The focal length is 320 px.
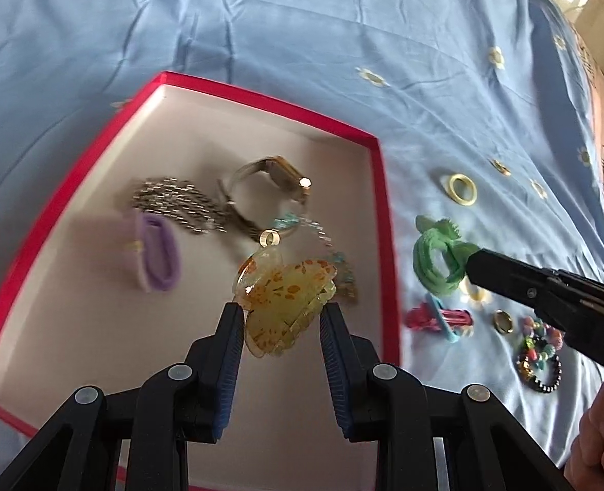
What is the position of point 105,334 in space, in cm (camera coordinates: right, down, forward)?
(-10.3, 4.9, 14.1)

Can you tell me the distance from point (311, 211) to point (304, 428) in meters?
0.150

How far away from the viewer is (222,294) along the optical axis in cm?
18.0

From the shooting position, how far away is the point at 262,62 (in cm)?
32.5

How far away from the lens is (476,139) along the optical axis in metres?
0.415

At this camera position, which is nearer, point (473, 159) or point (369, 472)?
point (369, 472)

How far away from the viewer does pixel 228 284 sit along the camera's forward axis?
18.5 cm

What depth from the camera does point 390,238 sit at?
0.212 metres

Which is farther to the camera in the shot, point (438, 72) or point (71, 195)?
point (438, 72)

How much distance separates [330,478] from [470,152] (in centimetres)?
40.0

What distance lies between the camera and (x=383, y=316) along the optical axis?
0.630ft

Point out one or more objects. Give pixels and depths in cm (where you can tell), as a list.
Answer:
- red-rimmed box (378, 203): 24.4 cm
- silver chain (177, 205)
- purple hair tie (159, 254)
- small gold ring (503, 321)
- gold watch (274, 172): 22.9 cm
- yellow ring (462, 187)

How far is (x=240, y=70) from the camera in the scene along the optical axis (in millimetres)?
303

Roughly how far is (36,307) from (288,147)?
22.9 cm

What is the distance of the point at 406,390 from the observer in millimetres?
73

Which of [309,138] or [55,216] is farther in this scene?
[309,138]

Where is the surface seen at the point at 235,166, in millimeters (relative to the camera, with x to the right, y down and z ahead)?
(-52, -61, 237)

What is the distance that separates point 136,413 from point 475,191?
1.159 ft
